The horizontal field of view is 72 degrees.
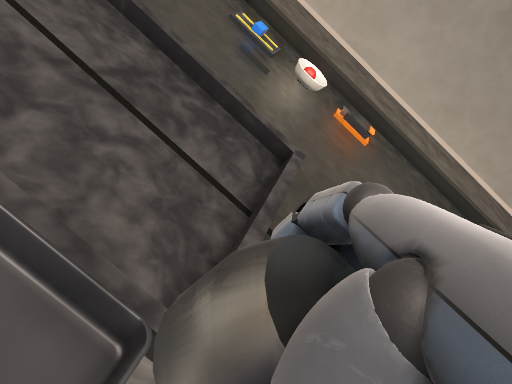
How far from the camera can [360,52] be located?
6.445 metres

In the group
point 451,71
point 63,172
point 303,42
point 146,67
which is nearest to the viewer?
point 63,172

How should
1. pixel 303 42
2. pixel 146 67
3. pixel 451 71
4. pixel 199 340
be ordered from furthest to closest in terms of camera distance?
pixel 451 71 > pixel 303 42 > pixel 146 67 > pixel 199 340

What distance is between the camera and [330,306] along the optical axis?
73 millimetres

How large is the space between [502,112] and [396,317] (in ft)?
24.978

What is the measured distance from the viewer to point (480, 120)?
635.9 cm

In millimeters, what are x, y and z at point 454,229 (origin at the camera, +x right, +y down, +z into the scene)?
(40, 8, 71)

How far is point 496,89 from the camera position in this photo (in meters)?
6.043

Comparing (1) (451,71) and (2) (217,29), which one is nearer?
(2) (217,29)

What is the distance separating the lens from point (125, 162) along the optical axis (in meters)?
0.466

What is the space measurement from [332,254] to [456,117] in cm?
743.4

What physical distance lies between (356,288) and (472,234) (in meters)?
0.024

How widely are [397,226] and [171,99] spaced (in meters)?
0.581

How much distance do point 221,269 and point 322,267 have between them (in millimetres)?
36

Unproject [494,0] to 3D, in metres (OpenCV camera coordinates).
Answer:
(3.701, -2.972, 5.468)

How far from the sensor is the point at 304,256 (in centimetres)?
12.4

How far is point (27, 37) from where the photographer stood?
1.597 ft

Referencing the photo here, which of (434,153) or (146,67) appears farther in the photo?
(434,153)

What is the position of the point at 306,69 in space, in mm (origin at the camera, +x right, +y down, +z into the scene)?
(164, -397, 1141)

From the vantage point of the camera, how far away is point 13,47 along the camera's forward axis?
1.515 ft

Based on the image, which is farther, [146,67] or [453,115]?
[453,115]

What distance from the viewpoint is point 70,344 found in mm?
319

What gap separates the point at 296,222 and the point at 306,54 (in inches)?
51.24
